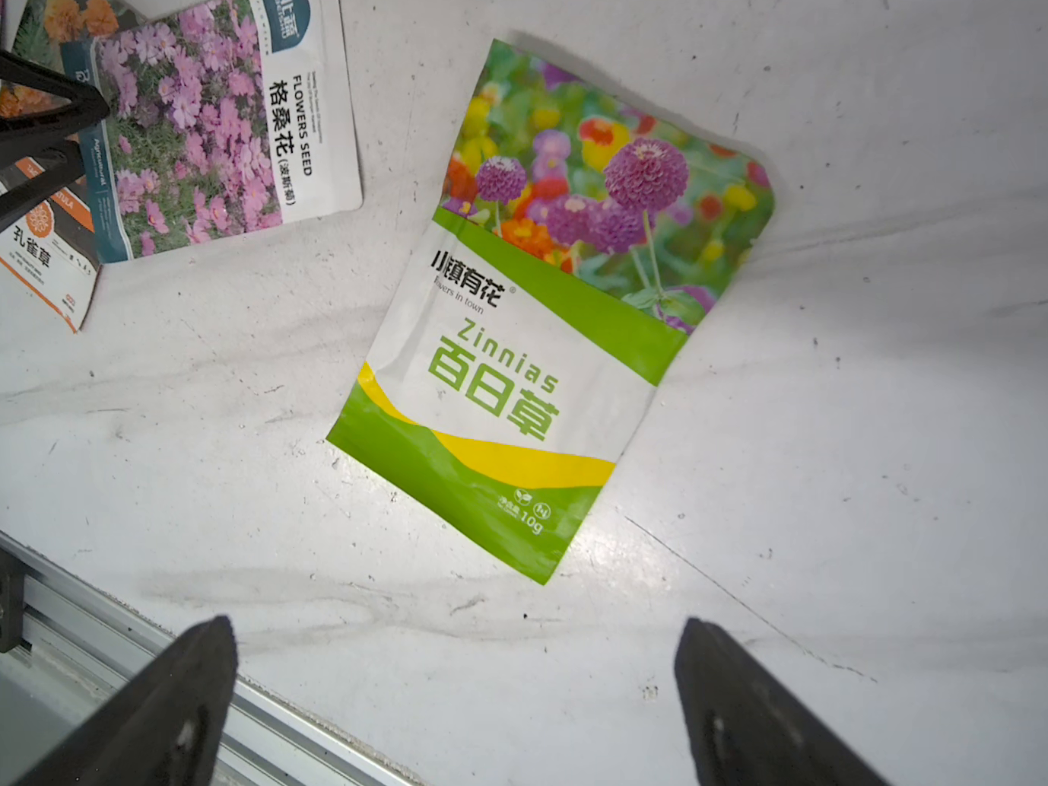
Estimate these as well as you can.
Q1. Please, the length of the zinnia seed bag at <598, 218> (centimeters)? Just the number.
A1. 18.0

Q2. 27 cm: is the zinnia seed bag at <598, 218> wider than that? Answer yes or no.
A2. no

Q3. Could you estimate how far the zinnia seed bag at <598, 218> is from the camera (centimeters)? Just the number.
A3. 19.6

